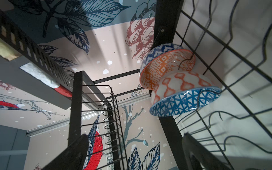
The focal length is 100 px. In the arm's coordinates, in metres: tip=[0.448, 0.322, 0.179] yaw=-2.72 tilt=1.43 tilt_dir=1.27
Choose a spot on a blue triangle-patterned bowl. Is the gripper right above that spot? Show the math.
Blue triangle-patterned bowl: at (185, 101)
Spot straight below the gripper: (258, 104)
Gap right in the image ≈ -0.019 m
Gap up in the image ≈ -0.109 m, after correcting for the viewing angle (in raw pixels, the point is above the landing spot)
Image right, in the arm's axes = (cos(yaw), sin(yaw)) = (cos(-2.72), sin(-2.72)) = (-0.912, -0.409)
Image up, in the arm's axes = (-sin(yaw), cos(yaw)) = (0.409, -0.912)
Move = gap right · image right + gap up · image up = -0.019 · (-0.912, -0.409) + (-0.109) · (0.409, -0.912) = (-0.027, 0.107) m
Goal = tip + move = (0.448, 0.322) + (-0.027, 0.107) = (0.421, 0.429) m
Length of the move = √((-0.027)² + 0.107²) = 0.110 m
Lined up (within 0.02 m)? 0.110 ≥ 0.02, so no
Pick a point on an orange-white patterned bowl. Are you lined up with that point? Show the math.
Orange-white patterned bowl: at (166, 67)
Spot straight below the gripper: (258, 104)
Gap right in the image ≈ -0.107 m
Gap up in the image ≈ -0.123 m, after correcting for the viewing angle (in raw pixels, the point is above the landing spot)
Image right, in the arm's axes = (cos(yaw), sin(yaw)) = (cos(-2.72), sin(-2.72)) = (-0.912, -0.409)
Image up, in the arm's axes = (-sin(yaw), cos(yaw)) = (0.409, -0.912)
Move = gap right · image right + gap up · image up = -0.107 · (-0.912, -0.409) + (-0.123) · (0.409, -0.912) = (0.047, 0.156) m
Goal = tip + move = (0.448, 0.322) + (0.047, 0.156) = (0.495, 0.478) m
Length of the move = √(0.047² + 0.156²) = 0.163 m
Lined up (within 0.02 m)? 0.163 ≥ 0.02, so no
